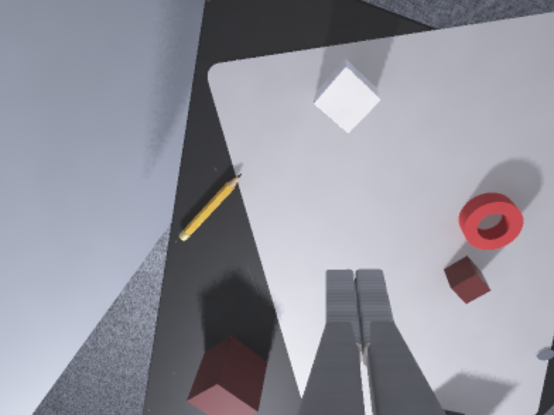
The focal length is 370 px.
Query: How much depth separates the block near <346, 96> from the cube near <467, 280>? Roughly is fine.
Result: 85mm.
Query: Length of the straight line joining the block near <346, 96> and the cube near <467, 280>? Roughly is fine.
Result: 236mm.
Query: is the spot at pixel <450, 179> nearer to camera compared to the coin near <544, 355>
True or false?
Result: True.
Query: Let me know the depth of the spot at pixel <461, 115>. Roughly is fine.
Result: 310mm.
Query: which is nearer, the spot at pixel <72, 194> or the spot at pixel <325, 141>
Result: The spot at pixel <325, 141>.
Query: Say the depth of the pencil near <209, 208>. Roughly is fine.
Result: 393mm.
